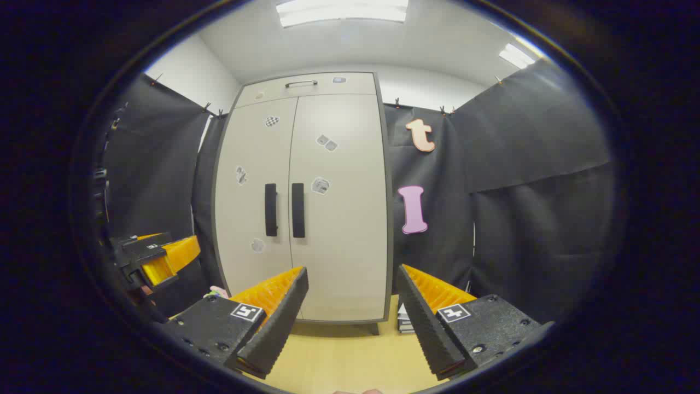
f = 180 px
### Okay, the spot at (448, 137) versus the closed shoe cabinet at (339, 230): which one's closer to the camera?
The closed shoe cabinet at (339, 230)

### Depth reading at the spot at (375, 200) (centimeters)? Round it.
44 cm

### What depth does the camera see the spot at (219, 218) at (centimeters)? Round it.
41 cm

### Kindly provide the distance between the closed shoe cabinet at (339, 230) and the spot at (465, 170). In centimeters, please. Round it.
103 cm

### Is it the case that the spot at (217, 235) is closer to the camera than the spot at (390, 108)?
Yep

